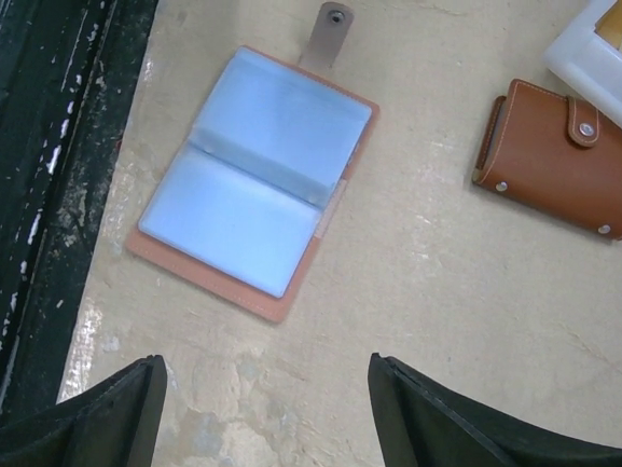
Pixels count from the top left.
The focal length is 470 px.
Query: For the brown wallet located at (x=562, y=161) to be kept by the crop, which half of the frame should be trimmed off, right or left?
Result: left
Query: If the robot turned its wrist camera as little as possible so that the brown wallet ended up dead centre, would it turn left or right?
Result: right
